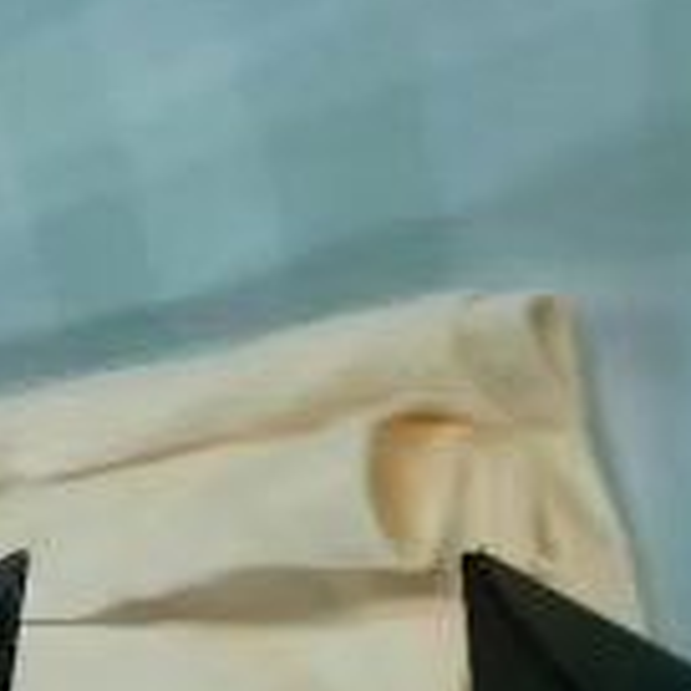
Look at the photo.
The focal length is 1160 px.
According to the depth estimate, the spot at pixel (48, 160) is 11 in from the camera.
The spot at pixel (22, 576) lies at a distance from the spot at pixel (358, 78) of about 4 in.
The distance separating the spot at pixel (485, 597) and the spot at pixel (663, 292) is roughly 2 in.
